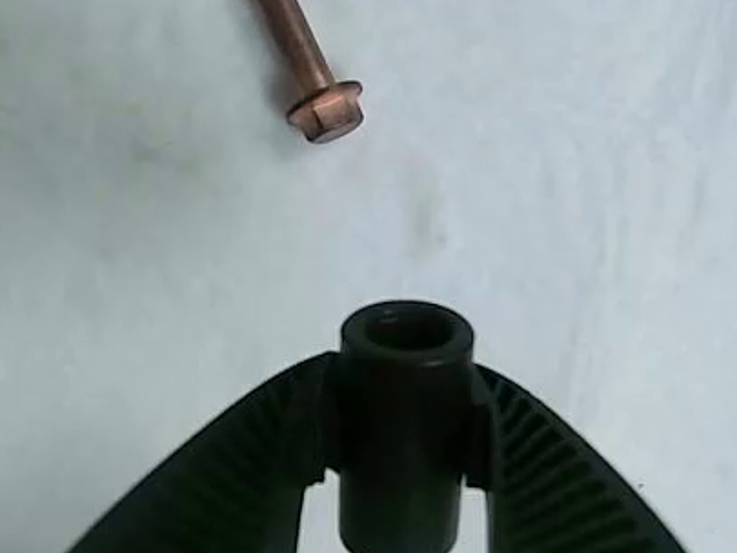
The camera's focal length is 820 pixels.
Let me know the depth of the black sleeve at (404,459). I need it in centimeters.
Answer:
Around 12.3cm
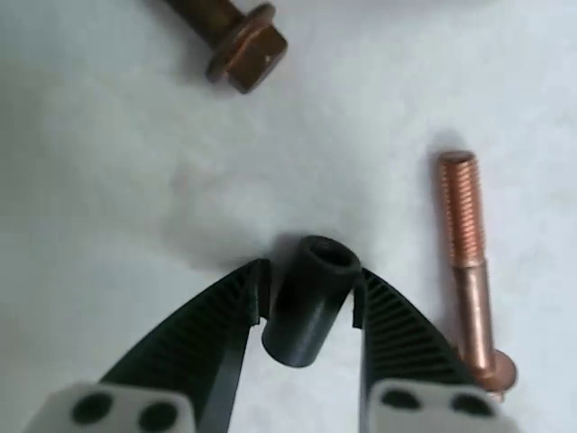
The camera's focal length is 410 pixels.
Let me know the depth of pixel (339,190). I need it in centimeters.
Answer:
Around 11.5cm
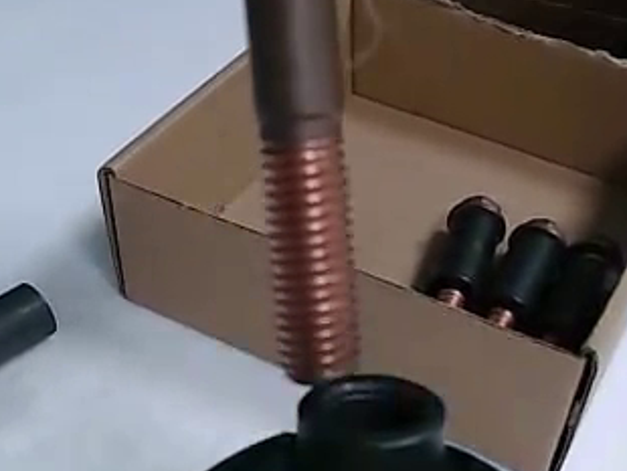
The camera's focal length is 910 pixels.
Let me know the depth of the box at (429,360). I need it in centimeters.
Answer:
Around 25.1cm
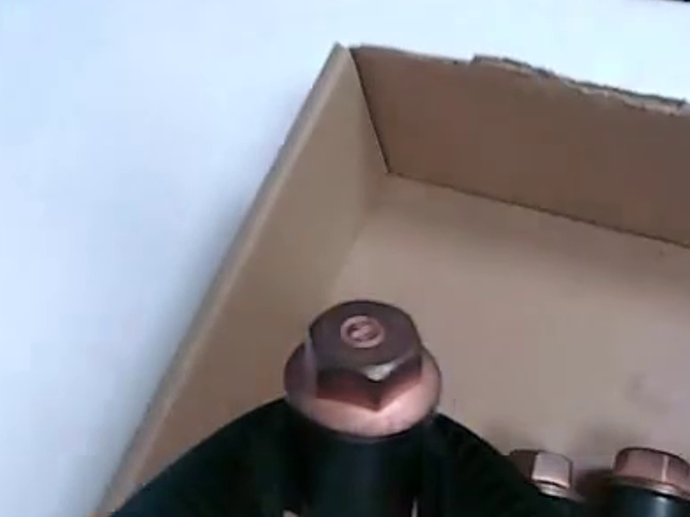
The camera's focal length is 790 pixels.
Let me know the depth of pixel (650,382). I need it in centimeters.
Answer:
Around 19.5cm
